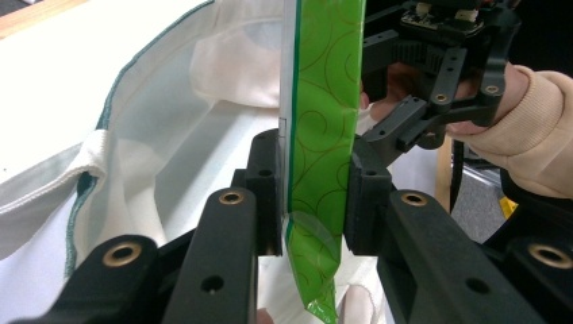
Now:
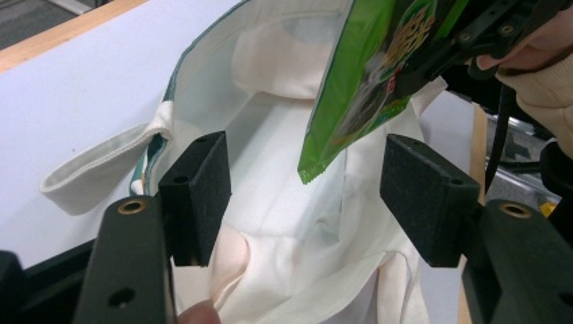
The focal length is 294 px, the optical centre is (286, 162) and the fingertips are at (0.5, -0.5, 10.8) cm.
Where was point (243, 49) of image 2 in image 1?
[202, 56]
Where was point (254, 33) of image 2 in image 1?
[213, 39]
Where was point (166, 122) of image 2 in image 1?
[96, 157]
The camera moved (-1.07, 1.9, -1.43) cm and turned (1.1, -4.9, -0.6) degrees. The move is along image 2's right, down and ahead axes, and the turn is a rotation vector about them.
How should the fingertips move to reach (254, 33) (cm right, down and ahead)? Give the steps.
Same point in image 1: (213, 39)
Lens distortion: small
Without the rotation = (213, 39) rotated by (-1.1, 4.9, 0.6) degrees = (241, 47)
Disparity in y = 47 − 33 = 14 px
Pixels from centre = 47 − 162 = -115 px
Depth = (focal length × move down − pixels from centre × move ahead) ÷ disparity = (294 × 1.9 − (-115) × (-1.43)) ÷ 14 = (558.6 − 164.45) ÷ 14 = 394.15 ÷ 14 = 28.2 cm
Right of the camera = (x − centre x) × depth ÷ focal length = (254 − 286) × 28.2 ÷ 294 = -3.1 cm
Down from the camera = (y − centre y) × depth ÷ focal length = (33 − 162) × 28.2 ÷ 294 = -12.4 cm
From the fingertips = (right, down, depth) − fingertips = (-3.1, -12.4, 28.2) − (0.5, -0.5, 10.8) = (-3.6, -11.9, 17.4) cm
If I closed now, would that point be between the fingertips? no
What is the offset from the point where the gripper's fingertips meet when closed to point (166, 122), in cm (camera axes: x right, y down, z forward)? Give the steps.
Same point in image 1: (96, 157)
Lens distortion: small
Without the rotation = (96, 157) rotated by (-1.1, 4.9, 0.6) degrees = (130, 161)
Disparity in y = 161 − 122 = 39 px
Pixels from centre = 161 − 162 = -1 px
Depth = (focal length × move down − pixels from centre × move ahead) ÷ disparity = (294 × 1.9 − (-1) × (-1.43)) ÷ 39 = (558.6 − 1.43) ÷ 39 = 557.17 ÷ 39 = 14.3 cm
Right of the camera = (x − centre x) × depth ÷ focal length = (166 − 286) × 14.3 ÷ 294 = -5.8 cm
Down from the camera = (y − centre y) × depth ÷ focal length = (122 − 162) × 14.3 ÷ 294 = -1.9 cm
From the fingertips = (right, down, depth) − fingertips = (-5.8, -1.9, 14.3) − (0.5, -0.5, 10.8) = (-6.3, -1.4, 3.5) cm
If I closed now, would that point be between the fingertips? no
